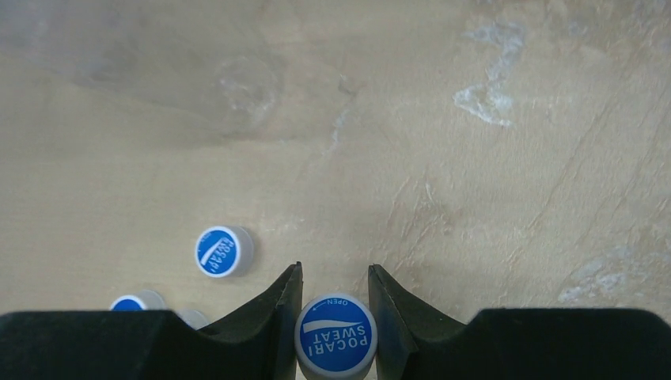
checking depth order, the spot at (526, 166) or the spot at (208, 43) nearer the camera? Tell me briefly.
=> The spot at (526, 166) is nearer the lens.
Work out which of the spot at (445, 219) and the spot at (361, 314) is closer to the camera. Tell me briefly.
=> Going with the spot at (361, 314).
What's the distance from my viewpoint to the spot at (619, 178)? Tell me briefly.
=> 16.7 cm or so.
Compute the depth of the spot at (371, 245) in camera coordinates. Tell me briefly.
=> Depth: 18.8 cm.
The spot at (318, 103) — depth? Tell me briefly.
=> It's about 20.5 cm away.
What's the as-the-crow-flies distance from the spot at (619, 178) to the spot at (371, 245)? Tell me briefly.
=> roughly 12.7 cm
